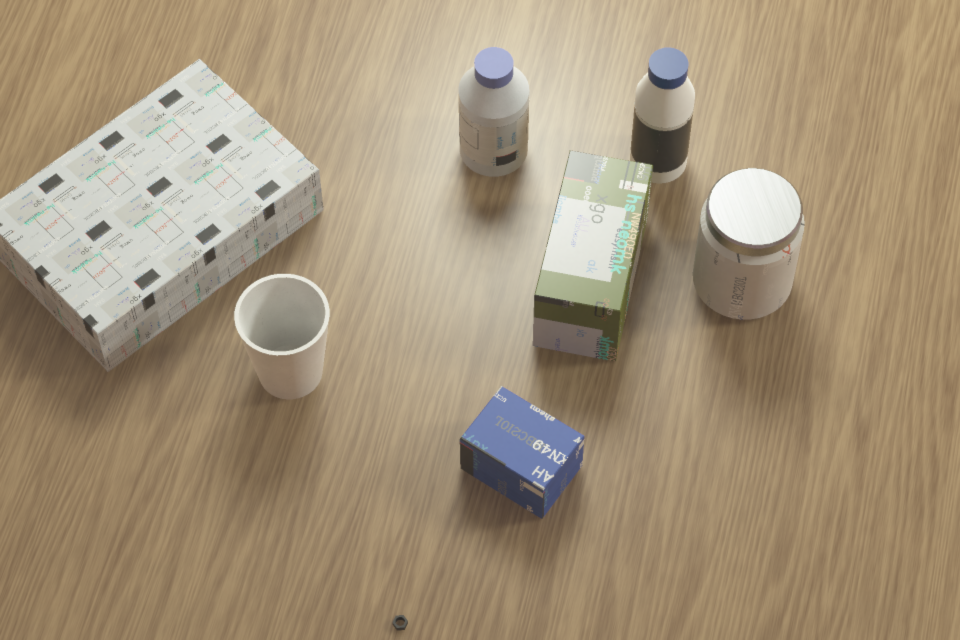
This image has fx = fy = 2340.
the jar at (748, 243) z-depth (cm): 171
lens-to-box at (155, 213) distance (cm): 178
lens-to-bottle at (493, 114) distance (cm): 180
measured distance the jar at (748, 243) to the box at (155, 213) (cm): 45
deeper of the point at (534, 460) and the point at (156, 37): point at (156, 37)
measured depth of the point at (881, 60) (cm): 192
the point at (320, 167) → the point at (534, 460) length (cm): 34
